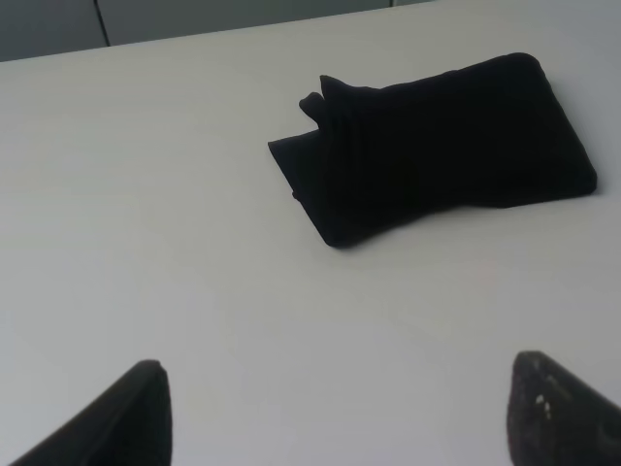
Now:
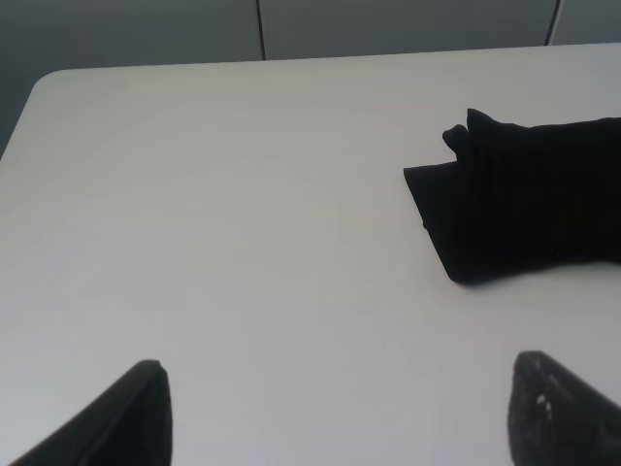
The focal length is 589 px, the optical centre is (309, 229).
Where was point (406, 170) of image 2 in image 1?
[270, 144]
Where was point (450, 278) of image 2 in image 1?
[327, 243]
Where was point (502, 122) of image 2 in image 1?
[355, 86]
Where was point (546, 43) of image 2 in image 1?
[391, 4]
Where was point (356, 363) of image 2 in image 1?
[246, 345]
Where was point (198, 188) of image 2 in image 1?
[50, 192]
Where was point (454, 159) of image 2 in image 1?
[316, 128]
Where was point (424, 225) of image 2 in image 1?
[294, 195]
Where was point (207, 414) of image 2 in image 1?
hidden
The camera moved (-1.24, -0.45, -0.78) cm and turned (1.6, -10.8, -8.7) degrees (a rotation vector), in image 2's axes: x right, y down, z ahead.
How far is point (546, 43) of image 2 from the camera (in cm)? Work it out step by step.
Match in image 1: (391, 4)
Lens distortion: small
Without the rotation = (391, 4) rotated by (-1.6, 10.8, 8.7) degrees = (541, 36)
Parallax in y = 36 - 43 = -7 px, too small to triangulate
Estimated depth ≈ 81.8 cm
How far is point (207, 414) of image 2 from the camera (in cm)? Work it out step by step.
Match in image 1: hidden, so can't triangulate
Estimated depth ≈ 40.5 cm
